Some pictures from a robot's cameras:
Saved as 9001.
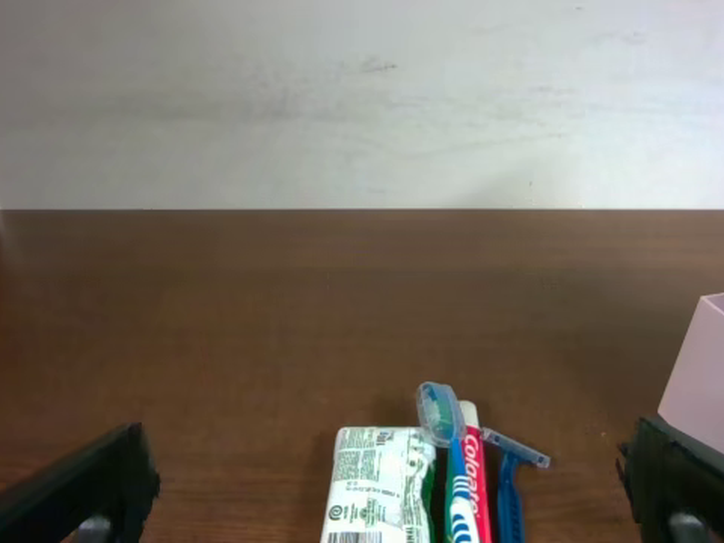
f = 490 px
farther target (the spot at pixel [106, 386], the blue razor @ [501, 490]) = the spot at pixel [106, 386]
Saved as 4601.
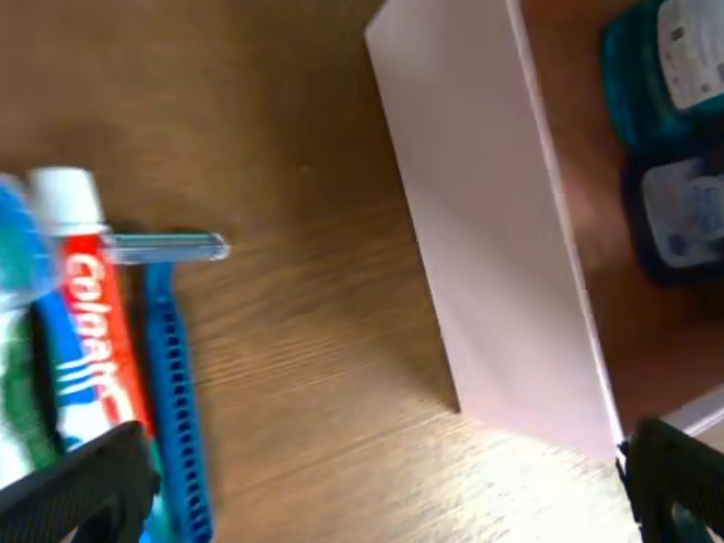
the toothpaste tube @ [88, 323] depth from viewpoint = 16.0 centimetres
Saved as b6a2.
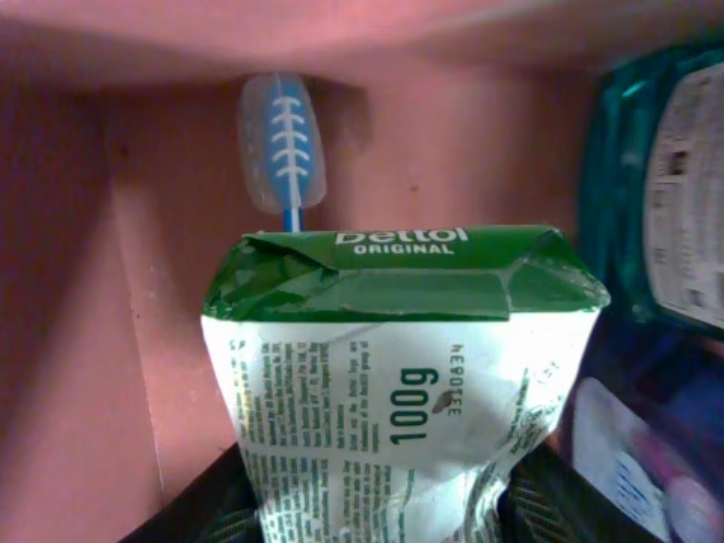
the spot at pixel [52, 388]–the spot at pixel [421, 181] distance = 11.6 centimetres
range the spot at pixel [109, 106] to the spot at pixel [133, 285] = 5.5 centimetres
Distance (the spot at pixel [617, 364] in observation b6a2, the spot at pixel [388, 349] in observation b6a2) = 10.7 centimetres
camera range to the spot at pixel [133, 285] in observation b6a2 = 16.2 centimetres
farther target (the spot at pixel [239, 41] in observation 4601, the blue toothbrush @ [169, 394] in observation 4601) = the spot at pixel [239, 41] in observation 4601
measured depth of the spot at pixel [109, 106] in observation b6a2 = 15.1 centimetres
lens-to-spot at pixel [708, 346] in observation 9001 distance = 26.5 centimetres
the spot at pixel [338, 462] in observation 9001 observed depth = 26.3 centimetres
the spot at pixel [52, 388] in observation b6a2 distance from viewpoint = 11.9 centimetres
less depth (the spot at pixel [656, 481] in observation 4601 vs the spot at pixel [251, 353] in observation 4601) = the spot at pixel [656, 481] in observation 4601
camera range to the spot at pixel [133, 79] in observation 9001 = 58.5 centimetres
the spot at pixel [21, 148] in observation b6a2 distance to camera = 11.5 centimetres
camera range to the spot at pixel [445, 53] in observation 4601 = 18.0 centimetres
